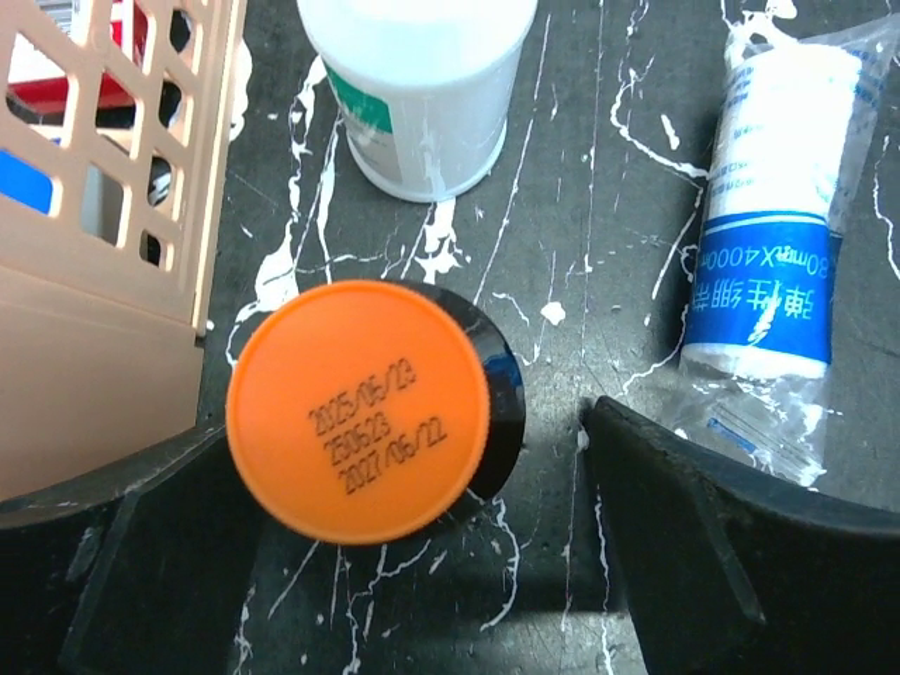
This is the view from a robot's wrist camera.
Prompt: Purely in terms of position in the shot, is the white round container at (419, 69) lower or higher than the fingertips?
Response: higher

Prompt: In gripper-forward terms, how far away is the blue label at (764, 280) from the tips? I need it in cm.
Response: 1.3 cm

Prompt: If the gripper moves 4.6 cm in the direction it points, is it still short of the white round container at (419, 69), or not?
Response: no

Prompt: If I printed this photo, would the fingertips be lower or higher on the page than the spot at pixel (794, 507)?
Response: higher

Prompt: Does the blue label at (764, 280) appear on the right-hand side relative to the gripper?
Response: yes

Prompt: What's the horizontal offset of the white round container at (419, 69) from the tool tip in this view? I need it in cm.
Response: left: 0.2 cm

